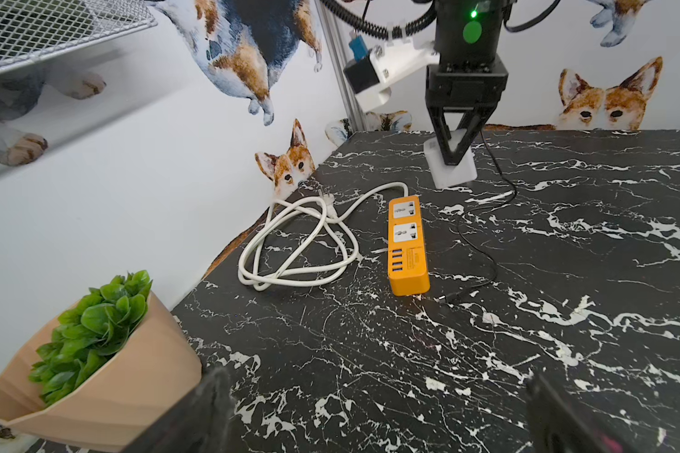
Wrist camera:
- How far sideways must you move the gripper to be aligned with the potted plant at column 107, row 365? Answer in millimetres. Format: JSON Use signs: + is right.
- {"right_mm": -231}
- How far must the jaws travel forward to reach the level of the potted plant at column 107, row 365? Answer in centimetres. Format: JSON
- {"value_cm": 11.6}
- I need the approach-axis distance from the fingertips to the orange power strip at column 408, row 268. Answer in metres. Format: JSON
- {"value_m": 0.251}
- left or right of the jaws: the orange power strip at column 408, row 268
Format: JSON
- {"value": "right"}
